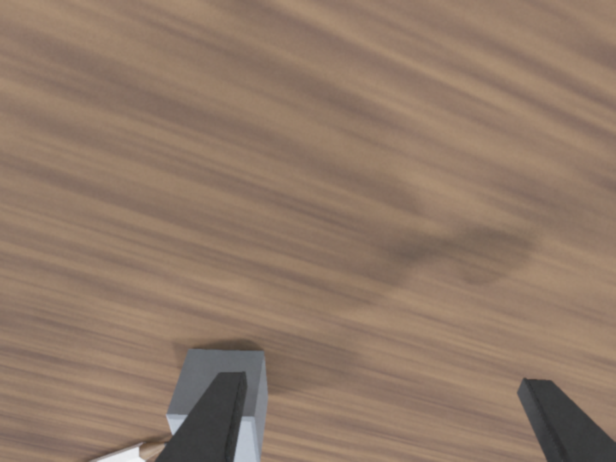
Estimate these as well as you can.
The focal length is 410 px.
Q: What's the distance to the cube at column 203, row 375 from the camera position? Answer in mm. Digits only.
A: 184
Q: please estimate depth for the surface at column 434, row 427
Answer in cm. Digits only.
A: 23
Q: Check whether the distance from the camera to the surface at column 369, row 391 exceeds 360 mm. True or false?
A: false
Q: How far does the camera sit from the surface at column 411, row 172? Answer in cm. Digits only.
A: 14
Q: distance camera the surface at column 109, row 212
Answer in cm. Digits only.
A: 16
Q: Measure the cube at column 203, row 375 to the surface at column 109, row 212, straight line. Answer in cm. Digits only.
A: 8
